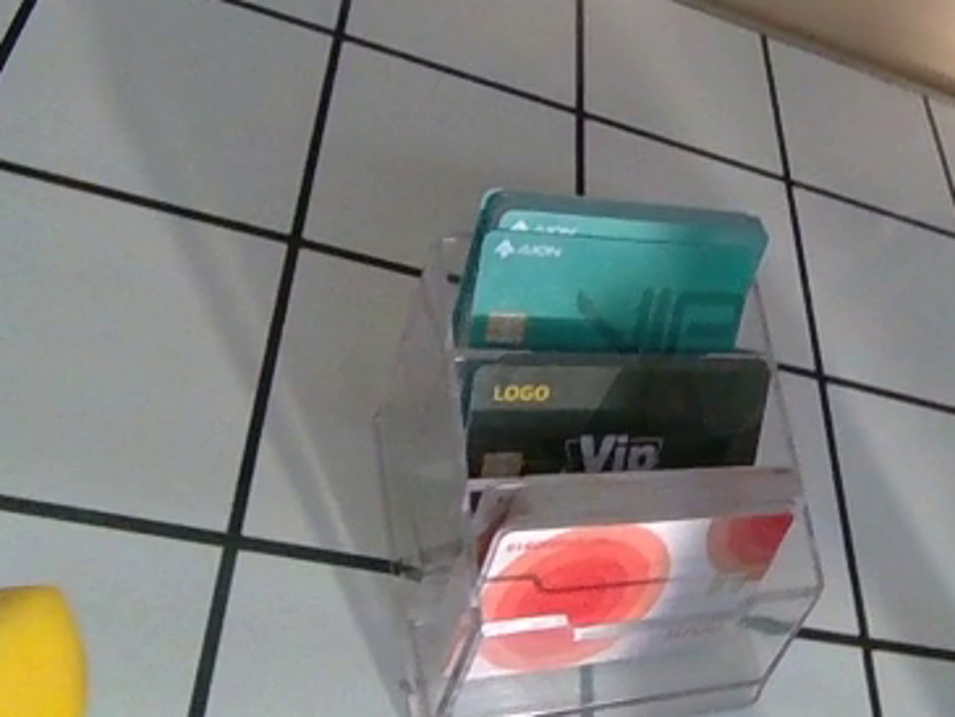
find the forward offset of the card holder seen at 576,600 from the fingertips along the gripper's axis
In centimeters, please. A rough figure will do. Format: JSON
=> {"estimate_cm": 13}
